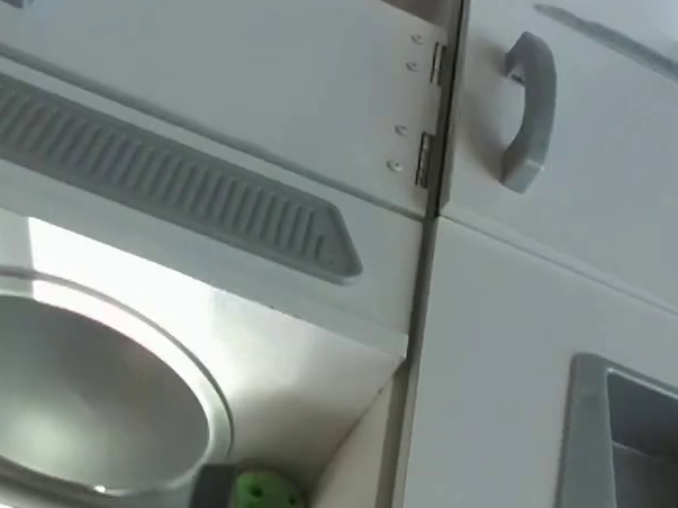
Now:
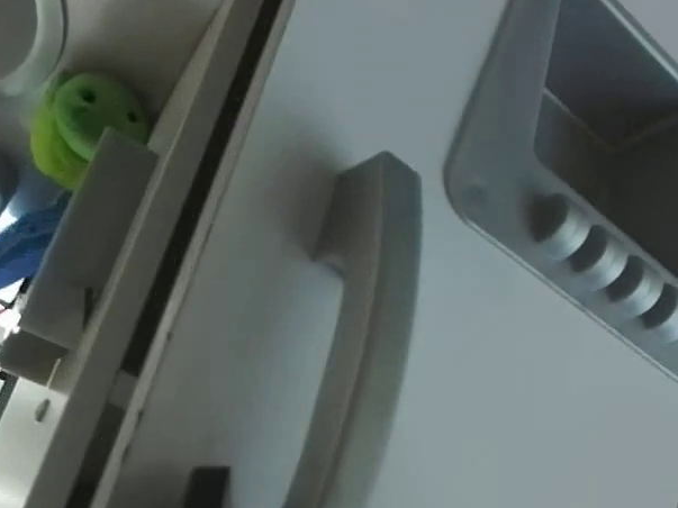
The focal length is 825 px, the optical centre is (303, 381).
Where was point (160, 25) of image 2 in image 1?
[312, 430]
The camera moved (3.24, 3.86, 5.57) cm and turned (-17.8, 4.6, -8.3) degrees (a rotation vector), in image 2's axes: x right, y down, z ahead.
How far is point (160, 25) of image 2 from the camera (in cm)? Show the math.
Match in image 1: (312, 430)
Lens distortion: small
Without the rotation = (312, 430) rotated by (17.8, -4.6, 8.3) degrees = (256, 166)
Disparity in y = 166 − 25 = 141 px
Pixels from centre = 166 − 381 = -215 px
Depth = (focal length × move down − pixels from centre × move ahead) ÷ disparity = (825 × 3.86 − (-215) × 5.57) ÷ 141 = (3184.5 − (-1197.55)) ÷ 141 = 4382.05 ÷ 141 = 31.1 cm
